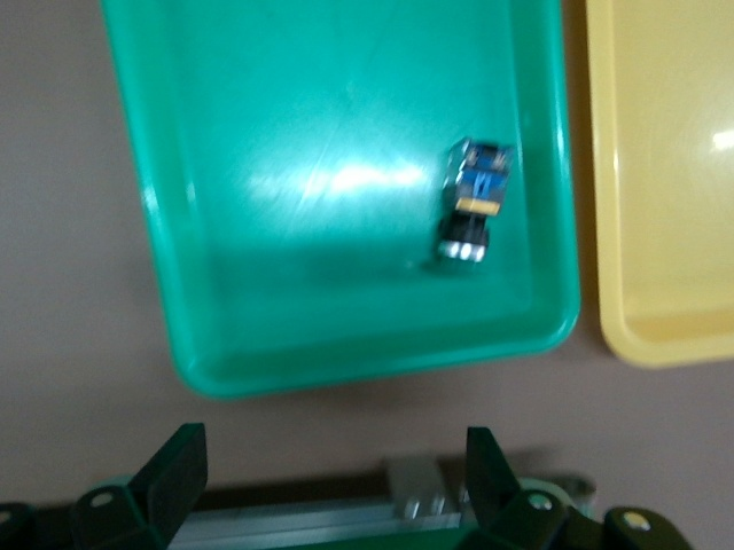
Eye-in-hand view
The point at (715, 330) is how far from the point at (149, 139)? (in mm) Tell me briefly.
It's about 372 millimeters.
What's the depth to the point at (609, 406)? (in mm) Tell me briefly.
Estimated at 311 millimeters.
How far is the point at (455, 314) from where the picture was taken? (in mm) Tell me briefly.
I'd say 295 millimeters.
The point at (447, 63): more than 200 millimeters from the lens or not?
Yes
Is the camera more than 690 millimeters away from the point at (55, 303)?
No
